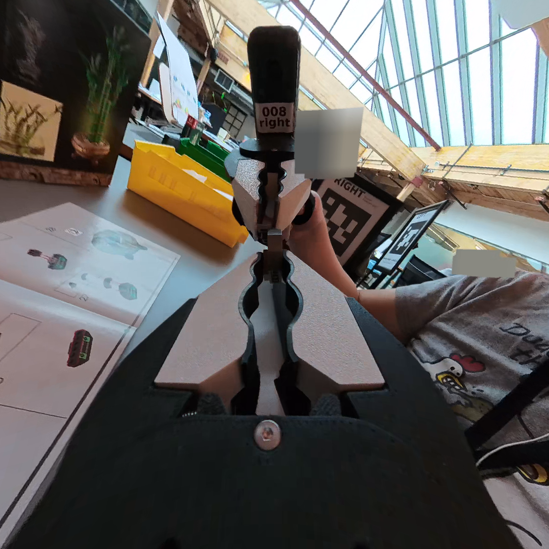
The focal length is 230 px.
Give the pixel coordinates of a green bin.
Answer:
[202, 148]

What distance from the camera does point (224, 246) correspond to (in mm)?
566

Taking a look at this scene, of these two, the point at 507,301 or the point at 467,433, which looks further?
the point at 507,301

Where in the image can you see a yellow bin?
(177, 190)

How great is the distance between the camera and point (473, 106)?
16.100ft

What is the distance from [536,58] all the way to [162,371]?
651.3cm

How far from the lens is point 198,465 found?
4.6cm

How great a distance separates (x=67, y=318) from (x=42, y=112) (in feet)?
1.00

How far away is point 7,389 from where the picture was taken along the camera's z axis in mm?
151

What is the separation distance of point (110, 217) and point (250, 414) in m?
0.38

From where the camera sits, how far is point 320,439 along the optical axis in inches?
1.94

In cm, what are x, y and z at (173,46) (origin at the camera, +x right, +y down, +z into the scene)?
(-50.5, -114.2, 115.3)

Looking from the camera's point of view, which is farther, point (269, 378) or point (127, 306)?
point (269, 378)

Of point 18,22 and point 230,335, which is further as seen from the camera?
point 18,22

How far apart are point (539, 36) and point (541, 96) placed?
11.035 feet

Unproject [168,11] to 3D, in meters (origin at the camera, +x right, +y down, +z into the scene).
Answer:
(-2.007, -4.976, 4.364)

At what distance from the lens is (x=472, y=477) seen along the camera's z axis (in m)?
0.05

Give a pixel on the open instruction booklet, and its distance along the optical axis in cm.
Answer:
[74, 282], 24.3 cm

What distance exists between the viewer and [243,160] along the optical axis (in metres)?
0.21

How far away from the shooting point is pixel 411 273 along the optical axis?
1.75 metres
